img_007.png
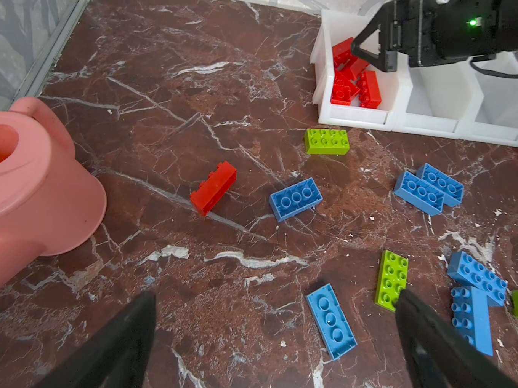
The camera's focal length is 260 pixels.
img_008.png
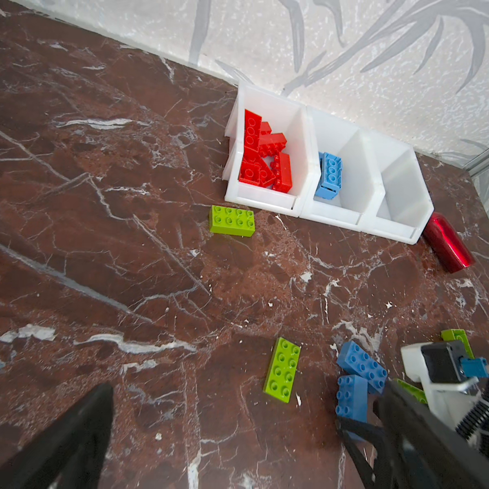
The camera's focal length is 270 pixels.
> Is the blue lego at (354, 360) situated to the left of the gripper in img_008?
no
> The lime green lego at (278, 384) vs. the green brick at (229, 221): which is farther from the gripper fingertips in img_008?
green brick
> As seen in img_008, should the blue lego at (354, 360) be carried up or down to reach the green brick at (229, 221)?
up
